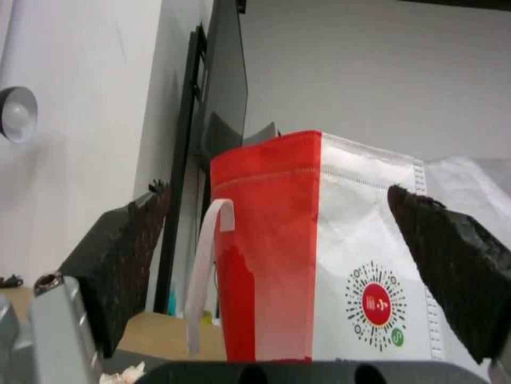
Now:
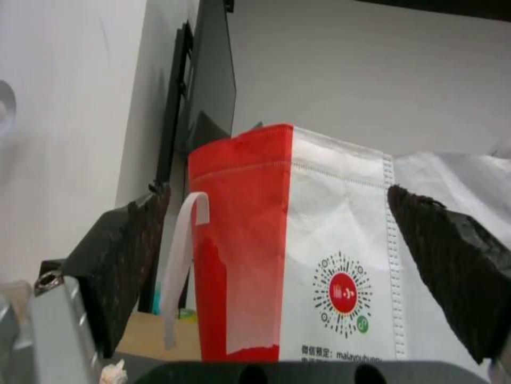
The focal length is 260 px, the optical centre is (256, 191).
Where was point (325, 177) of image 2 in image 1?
[355, 184]
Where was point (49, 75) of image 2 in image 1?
[67, 81]
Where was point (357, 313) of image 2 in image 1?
[392, 325]
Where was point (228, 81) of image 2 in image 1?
[239, 83]
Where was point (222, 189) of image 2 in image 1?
[248, 196]
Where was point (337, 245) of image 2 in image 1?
[369, 254]
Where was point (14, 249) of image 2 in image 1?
[35, 250]
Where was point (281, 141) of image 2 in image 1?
[309, 148]
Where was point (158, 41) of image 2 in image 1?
[171, 45]
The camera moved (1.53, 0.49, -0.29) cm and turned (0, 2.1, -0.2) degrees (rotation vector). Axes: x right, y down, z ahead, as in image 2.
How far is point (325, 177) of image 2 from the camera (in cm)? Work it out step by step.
Same point in image 1: (355, 184)
Lens distortion: small
With the camera's turn undone = (355, 184) rotated by (0, -2.1, 0.2) degrees = (344, 184)
Parallax in x = 344 - 325 = 19 px
Pixels from centre = 344 - 256 = 88 px
Depth = (focal length * move right - pixels from centre * move ahead) / parallax = (260 * 1.53 - 88 * (-0.29)) / 19 = (397.8 - (-25.52)) / 19 = 423.32 / 19 = 22.3 cm
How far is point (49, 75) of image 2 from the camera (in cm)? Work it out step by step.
Same point in image 1: (67, 81)
Lens distortion: small, but non-square pixels can throw off triangulation
Estimated depth ≈ 89.5 cm
